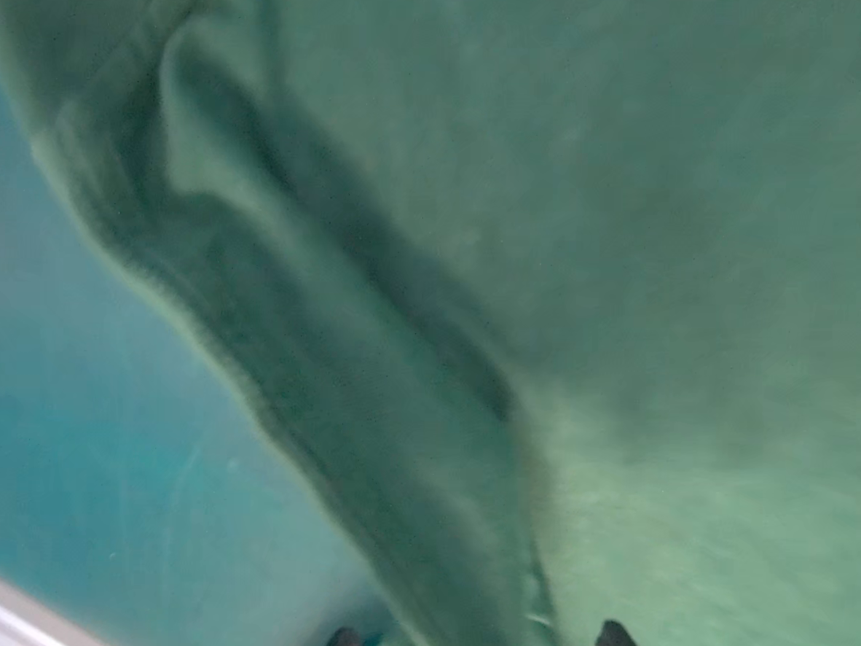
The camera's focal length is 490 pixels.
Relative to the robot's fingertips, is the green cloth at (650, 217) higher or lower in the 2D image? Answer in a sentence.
In the 2D image, the green cloth at (650, 217) appears higher than the robot's fingertips.
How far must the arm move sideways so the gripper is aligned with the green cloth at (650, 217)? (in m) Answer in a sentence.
Lining my fingers up with the green cloth at (650, 217) takes a sideways move of 0.039m right.
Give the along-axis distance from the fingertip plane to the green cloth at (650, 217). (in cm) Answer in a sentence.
For the fingertips to be even with the green cloth at (650, 217), the arm must advance 4.4cm.
